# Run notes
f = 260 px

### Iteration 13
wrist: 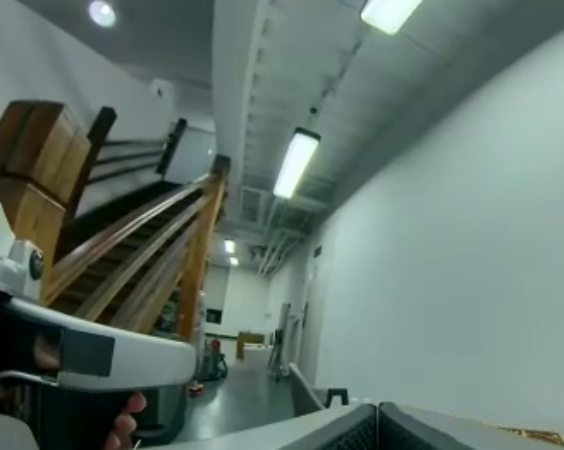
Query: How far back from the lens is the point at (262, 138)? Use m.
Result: 2.87 m
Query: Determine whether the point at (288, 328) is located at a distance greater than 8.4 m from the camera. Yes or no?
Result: No

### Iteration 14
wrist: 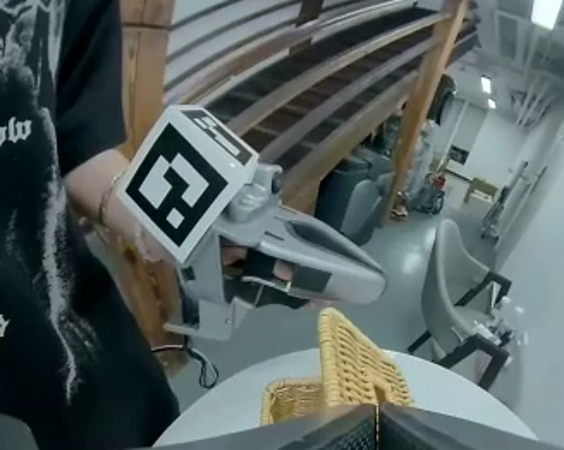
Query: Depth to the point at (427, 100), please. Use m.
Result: 1.98 m
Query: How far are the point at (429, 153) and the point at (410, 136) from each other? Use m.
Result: 0.81 m
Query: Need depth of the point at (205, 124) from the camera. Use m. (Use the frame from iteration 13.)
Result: 6.08 m
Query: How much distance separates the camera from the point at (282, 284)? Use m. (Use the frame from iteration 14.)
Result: 0.19 m
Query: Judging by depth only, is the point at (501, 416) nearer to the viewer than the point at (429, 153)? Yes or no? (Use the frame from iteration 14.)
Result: Yes
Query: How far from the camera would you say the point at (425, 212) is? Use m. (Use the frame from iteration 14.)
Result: 3.34 m
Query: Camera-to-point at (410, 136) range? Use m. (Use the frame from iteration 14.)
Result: 2.15 m
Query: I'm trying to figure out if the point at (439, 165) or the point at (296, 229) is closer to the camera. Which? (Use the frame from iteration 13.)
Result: The point at (439, 165)
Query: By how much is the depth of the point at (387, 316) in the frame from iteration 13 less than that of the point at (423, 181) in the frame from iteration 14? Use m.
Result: 1.69 m
